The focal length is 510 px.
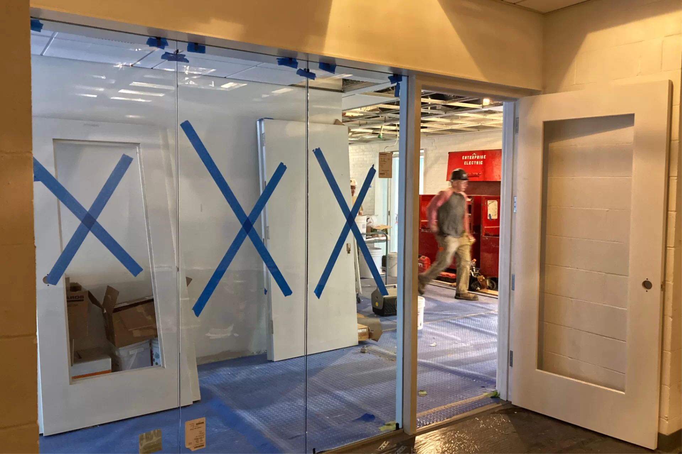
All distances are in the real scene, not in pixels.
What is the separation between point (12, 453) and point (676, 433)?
11.7ft

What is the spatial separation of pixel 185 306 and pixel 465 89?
2.25m

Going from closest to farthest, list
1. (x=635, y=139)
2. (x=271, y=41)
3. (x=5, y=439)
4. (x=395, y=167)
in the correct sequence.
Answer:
(x=5, y=439) < (x=271, y=41) < (x=635, y=139) < (x=395, y=167)

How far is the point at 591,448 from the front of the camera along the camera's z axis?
122 inches

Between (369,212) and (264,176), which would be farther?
(369,212)

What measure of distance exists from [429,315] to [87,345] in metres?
4.54

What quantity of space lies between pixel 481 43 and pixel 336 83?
1.12 m

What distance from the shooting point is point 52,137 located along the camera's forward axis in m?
2.67

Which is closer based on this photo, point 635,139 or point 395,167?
point 635,139

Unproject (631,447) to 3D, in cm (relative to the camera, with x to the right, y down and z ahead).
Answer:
(178, 135, 311)

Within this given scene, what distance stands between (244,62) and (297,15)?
1157 mm

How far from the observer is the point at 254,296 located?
3490mm

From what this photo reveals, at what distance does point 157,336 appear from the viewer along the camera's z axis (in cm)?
311

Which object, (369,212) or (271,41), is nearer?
(271,41)

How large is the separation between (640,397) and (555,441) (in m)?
0.58

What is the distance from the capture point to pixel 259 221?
312cm

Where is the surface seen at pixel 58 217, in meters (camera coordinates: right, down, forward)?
(-1.42, -0.05, 2.55)

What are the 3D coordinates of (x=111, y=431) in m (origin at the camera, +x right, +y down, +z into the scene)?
(-1.30, 1.16, 2.88)

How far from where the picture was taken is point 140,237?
3.01m

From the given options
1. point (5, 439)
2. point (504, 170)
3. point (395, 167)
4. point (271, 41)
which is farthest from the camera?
point (395, 167)

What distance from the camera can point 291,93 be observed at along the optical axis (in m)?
3.83

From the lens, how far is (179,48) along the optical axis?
2488 millimetres

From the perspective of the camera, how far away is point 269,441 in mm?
3096
